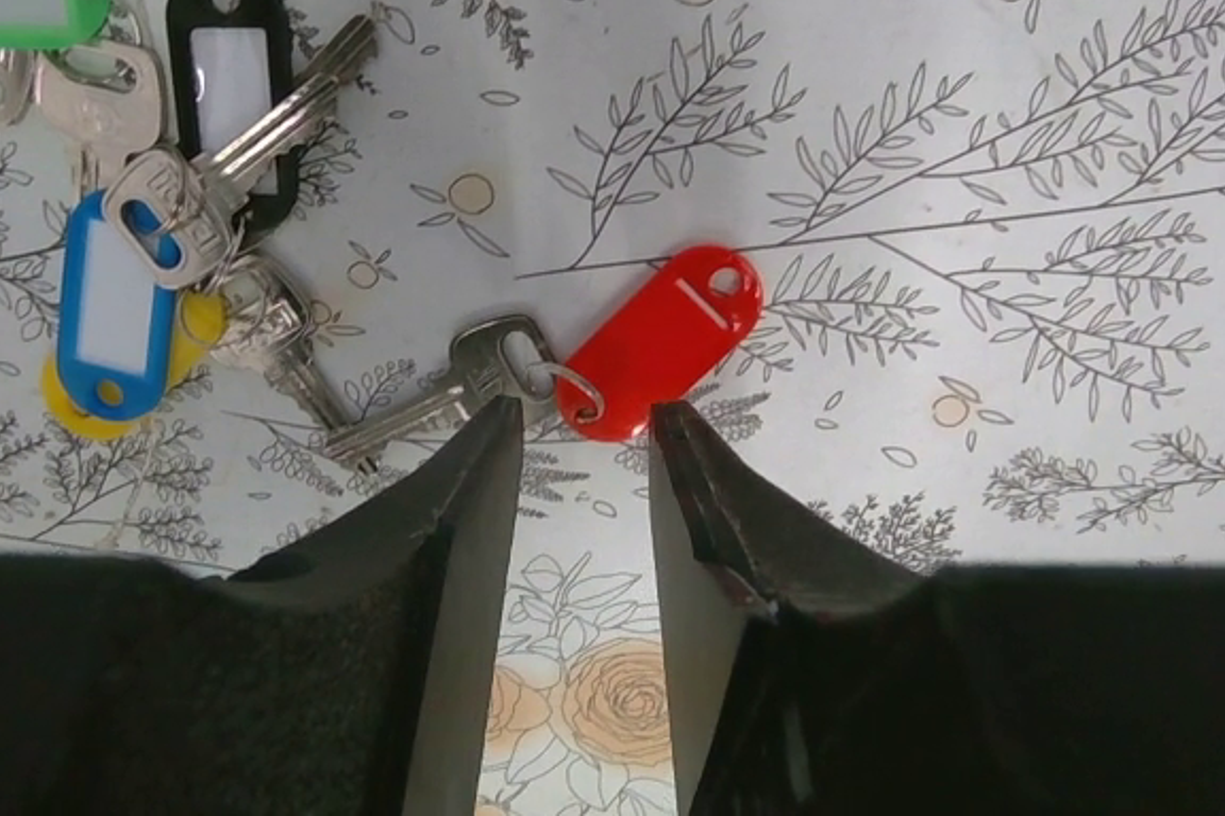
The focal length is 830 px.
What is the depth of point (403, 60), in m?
0.151
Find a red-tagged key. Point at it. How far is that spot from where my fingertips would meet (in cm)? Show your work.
Where the fingertips would meet: pixel (579, 421), depth: about 14.9 cm
Red-tagged key: pixel (692, 315), depth: about 16.2 cm
Forward = object depth - fingertip depth = 16.2 - 14.9 = 1.3 cm
Right of the fingertips: about 2.2 cm
Down from the fingertips: about -1.9 cm
Straight-line distance = sqrt(forward^2 + right^2 + down^2) = sqrt(1.3^2 + 2.2^2 + (-1.9)^2) = 3.2 cm
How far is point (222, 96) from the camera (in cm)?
15.0
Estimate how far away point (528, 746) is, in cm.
20.0
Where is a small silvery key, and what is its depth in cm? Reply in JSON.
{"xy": [192, 198], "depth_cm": 15.4}
